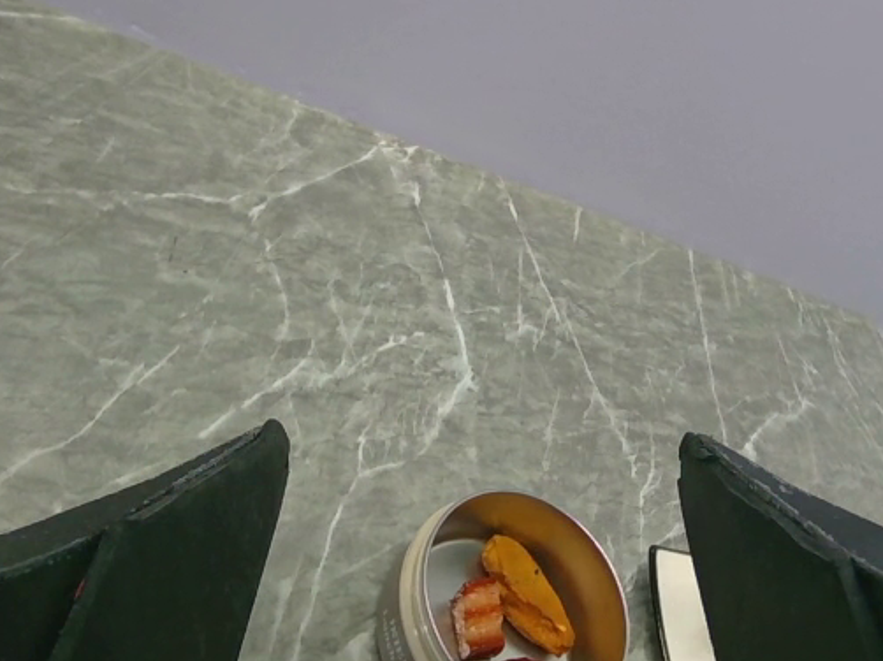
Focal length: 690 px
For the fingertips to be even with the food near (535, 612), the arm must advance 4 cm.
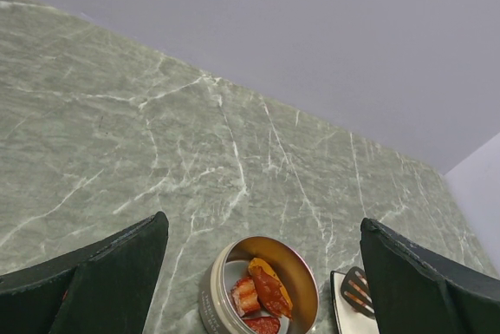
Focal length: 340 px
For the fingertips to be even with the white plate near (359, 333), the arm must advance 4 cm.
